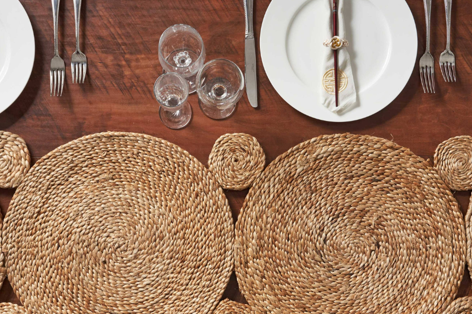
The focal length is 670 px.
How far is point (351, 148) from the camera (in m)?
1.20
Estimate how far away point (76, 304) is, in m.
1.20
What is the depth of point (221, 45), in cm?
121.2
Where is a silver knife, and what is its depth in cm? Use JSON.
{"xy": [249, 40], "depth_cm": 120.2}
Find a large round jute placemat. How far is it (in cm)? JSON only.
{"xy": [119, 243], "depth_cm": 119.5}
